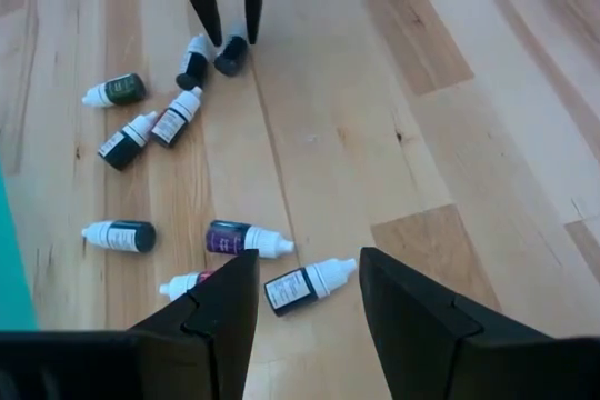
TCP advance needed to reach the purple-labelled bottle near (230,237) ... 0.08 m
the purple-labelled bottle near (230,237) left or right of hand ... Left
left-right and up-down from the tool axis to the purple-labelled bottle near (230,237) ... 0.04 m to the left / 0.03 m down
